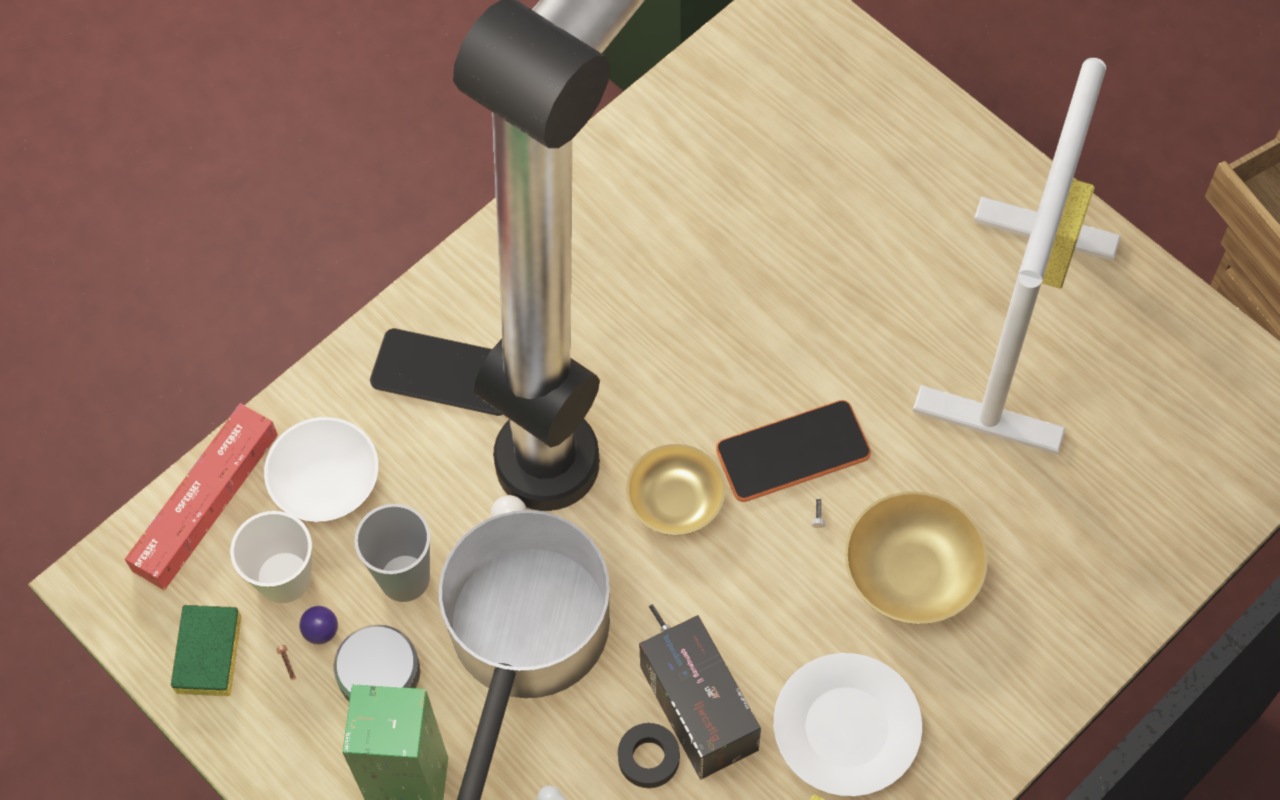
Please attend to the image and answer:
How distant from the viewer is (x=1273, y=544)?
3.23 meters

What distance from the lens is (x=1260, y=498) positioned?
2.33 m

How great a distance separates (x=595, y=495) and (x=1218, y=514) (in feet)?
2.15

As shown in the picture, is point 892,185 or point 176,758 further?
point 176,758

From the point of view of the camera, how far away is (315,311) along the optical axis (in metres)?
3.43

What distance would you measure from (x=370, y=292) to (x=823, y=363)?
121.6 cm

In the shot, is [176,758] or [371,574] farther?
[176,758]

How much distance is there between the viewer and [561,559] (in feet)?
7.57

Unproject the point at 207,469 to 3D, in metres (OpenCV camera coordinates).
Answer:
(-0.455, 0.073, 2.322)

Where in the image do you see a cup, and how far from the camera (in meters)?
(396,550), 2.298 meters

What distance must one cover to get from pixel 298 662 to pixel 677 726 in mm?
399

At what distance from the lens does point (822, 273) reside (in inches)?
96.63

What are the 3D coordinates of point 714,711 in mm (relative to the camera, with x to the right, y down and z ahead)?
(73, 304, 2156)

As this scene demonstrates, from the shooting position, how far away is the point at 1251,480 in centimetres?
233.6

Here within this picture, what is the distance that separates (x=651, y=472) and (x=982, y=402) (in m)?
0.36

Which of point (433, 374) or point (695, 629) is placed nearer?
point (695, 629)

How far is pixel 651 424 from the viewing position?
7.799 ft

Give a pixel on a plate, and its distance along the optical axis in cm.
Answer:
(847, 724), 222.3 cm

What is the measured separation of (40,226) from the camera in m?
3.51
